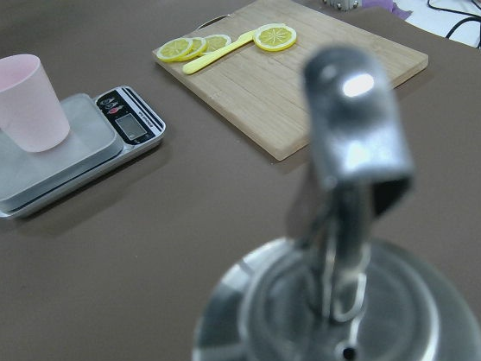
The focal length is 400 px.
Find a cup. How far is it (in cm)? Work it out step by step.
Location: (32, 118)
Endpoints: (4, 58), (45, 149)
Span in the image = √((45 − 4)² + (149 − 58)²) = 100 px
Real span ≈ 10.3 cm
Depth = focal length × real span / span in the image = 400 × 10.3 / 100 = 41.2 cm
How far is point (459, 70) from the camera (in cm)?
49.1
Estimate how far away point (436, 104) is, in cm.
45.5
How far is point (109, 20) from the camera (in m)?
0.76
